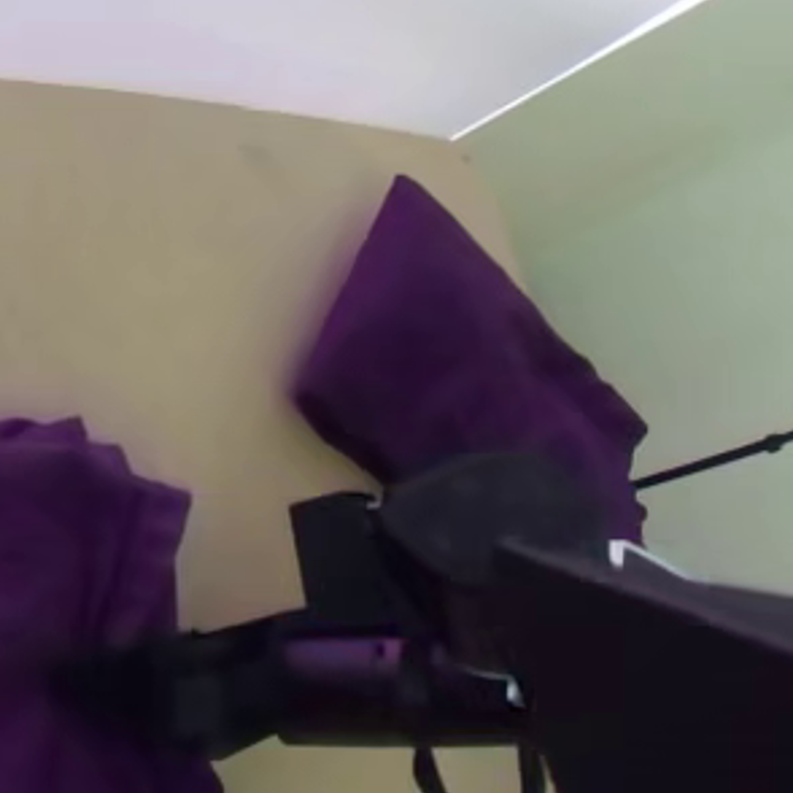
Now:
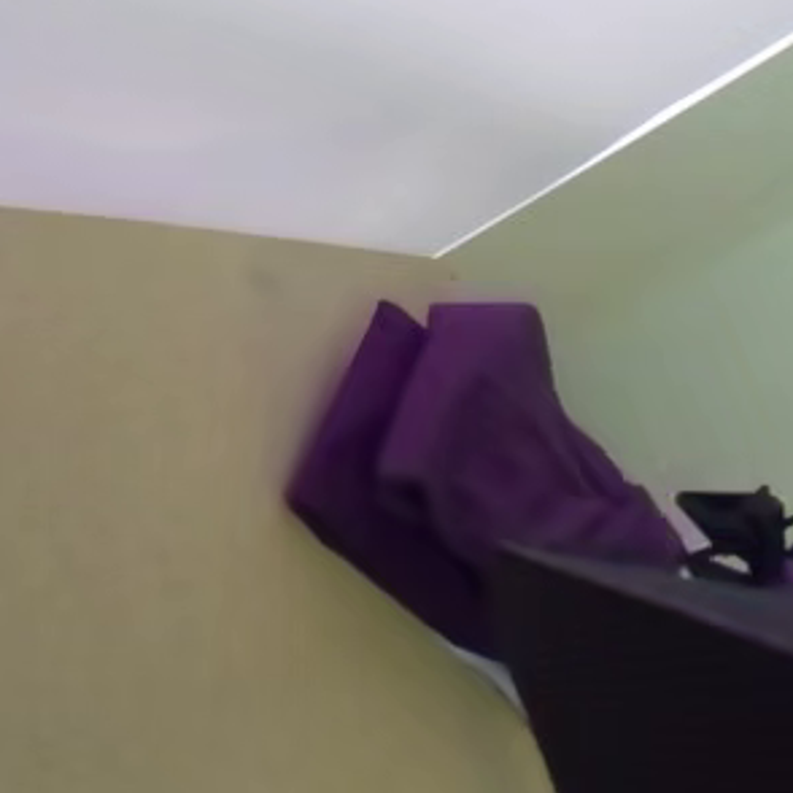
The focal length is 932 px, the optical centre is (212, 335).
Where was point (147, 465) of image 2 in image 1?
[130, 355]
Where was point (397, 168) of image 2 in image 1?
[406, 46]
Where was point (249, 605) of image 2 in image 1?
[240, 507]
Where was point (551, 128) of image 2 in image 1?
[568, 10]
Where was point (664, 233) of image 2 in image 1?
[682, 127]
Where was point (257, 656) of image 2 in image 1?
[248, 562]
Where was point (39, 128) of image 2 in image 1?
out of view
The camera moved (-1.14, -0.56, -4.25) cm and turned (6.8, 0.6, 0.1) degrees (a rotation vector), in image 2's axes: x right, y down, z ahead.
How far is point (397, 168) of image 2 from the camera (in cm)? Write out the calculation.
In image 1: (406, 46)
Lens distortion: too large to triangulate
Depth by eye ≈ 95.1 cm
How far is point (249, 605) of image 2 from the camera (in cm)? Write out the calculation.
In image 1: (240, 507)
Lens distortion: too large to triangulate
Depth by eye ≈ 54.9 cm
